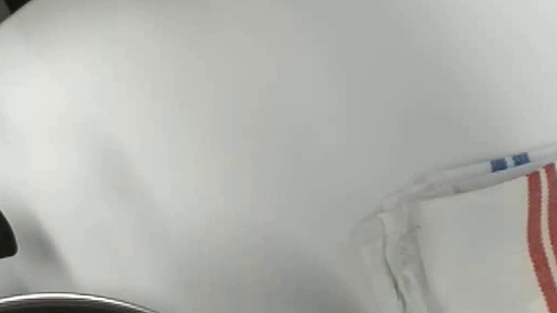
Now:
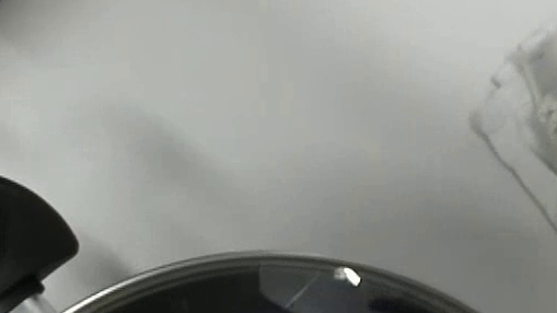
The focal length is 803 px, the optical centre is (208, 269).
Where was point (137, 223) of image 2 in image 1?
[78, 220]
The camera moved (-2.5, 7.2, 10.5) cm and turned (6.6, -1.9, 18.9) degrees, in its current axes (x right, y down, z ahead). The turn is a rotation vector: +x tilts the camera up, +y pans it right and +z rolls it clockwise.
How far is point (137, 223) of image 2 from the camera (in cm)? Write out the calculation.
Match in image 1: (78, 220)
Lens distortion: small
With the camera's turn undone = (78, 220) rotated by (-6.6, 1.9, -18.9) degrees = (111, 351)
Disparity in y = 351 - 223 = 128 px
Pixels from centre = 351 - 269 = 82 px
Depth = (focal length · move down - pixels from centre · move ahead) / disparity = (803 · 7.2 - 82 · 10.5) / 128 = (5781.6 - 861) / 128 = 4920.6 / 128 = 38.4 cm
